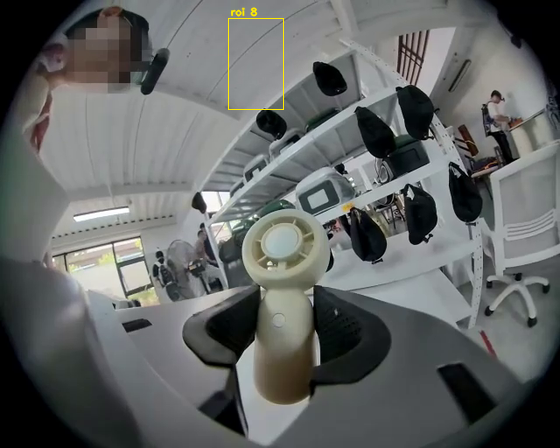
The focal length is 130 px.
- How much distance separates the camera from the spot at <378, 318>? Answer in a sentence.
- In this image, the depth of the spot at <378, 318> is roughly 0.05 m.
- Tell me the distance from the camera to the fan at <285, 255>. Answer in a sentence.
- The depth of the fan at <285, 255> is 0.10 m.
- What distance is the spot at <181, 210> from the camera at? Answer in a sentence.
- The camera sees the spot at <181, 210> at a depth of 3.32 m.
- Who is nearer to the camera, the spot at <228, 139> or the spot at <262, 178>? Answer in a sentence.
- The nearer to the camera, of the spot at <228, 139> and the spot at <262, 178>, is the spot at <262, 178>.
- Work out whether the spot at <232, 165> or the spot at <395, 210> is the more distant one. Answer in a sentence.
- In this photo, of the spot at <232, 165> and the spot at <395, 210>, the more distant one is the spot at <395, 210>.
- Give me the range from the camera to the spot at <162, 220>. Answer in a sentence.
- The camera sees the spot at <162, 220> at a depth of 3.29 m.
